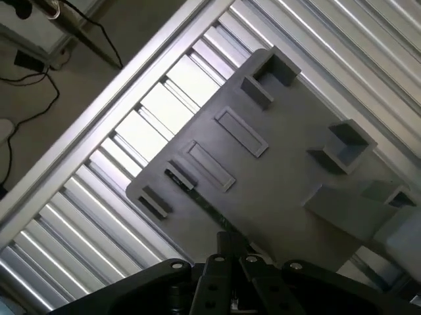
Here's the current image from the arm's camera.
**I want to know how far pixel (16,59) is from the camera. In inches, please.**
41.3

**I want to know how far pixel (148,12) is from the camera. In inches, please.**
42.3

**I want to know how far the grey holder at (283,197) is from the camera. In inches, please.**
10.3

